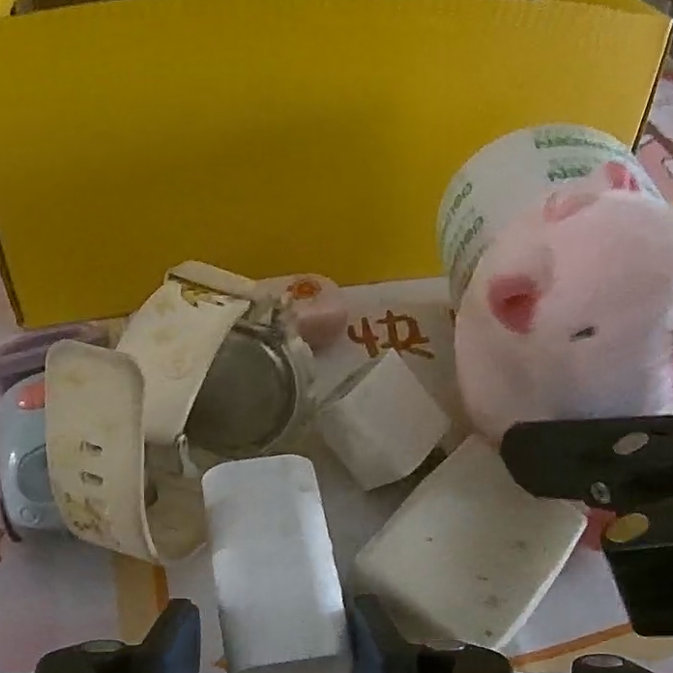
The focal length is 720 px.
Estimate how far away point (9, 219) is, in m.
0.211
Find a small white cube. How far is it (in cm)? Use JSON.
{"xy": [388, 407], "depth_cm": 19.4}
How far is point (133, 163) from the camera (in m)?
0.207
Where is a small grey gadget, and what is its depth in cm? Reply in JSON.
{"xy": [24, 470], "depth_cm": 16.8}
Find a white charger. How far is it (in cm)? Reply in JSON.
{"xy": [276, 562], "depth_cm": 14.4}
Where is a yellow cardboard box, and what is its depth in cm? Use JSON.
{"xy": [304, 151], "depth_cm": 21.6}
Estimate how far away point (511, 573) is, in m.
0.165
